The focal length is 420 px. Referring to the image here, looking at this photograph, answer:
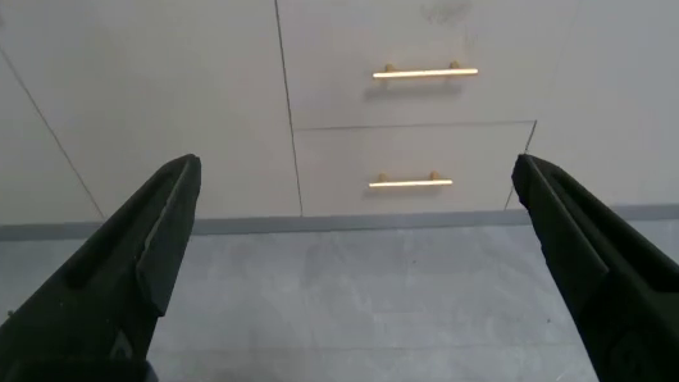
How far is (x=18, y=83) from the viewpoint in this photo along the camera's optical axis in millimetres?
575

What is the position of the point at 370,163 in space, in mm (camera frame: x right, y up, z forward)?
(53, 48, 715)

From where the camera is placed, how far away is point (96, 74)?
0.569 m

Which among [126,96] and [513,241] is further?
[513,241]

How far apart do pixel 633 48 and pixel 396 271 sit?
507mm

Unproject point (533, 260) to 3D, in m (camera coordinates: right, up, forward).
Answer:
(0.363, -0.130, 0.794)

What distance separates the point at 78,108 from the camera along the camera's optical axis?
0.609 metres

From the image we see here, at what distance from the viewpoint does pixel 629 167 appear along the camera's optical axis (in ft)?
2.486

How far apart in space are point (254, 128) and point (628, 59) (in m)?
0.557

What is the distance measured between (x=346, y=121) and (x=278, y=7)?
0.202m

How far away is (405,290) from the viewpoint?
764mm

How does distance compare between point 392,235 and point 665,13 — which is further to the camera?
point 392,235

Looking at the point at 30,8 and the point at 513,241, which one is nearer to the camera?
the point at 30,8

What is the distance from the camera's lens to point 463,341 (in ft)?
2.354

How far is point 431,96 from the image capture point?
24.51 inches

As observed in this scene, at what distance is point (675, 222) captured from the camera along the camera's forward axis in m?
0.845

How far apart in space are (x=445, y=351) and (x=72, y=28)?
731 millimetres

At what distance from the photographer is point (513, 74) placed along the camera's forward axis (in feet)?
1.977

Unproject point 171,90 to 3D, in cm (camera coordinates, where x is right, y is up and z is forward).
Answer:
(-24.4, 14.6, 59.3)

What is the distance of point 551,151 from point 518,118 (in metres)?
0.110

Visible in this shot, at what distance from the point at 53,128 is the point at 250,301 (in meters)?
0.431
